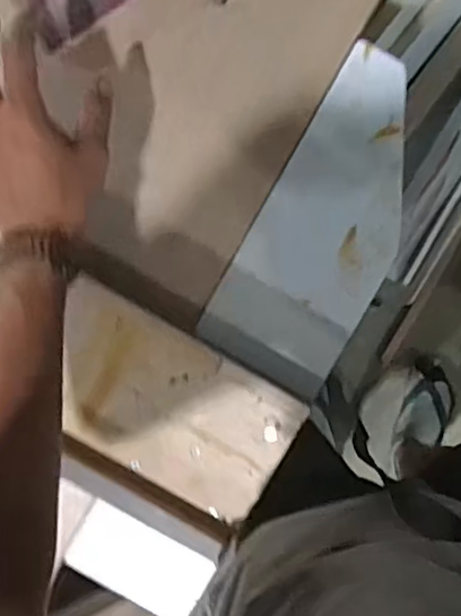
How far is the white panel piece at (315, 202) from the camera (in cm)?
57.7
